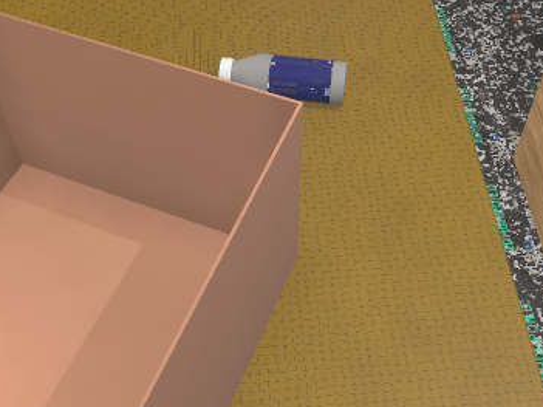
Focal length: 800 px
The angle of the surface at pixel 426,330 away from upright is 90°.
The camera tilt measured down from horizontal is 54°.
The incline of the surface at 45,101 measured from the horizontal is 90°.
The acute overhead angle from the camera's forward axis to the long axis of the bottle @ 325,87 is 81°.
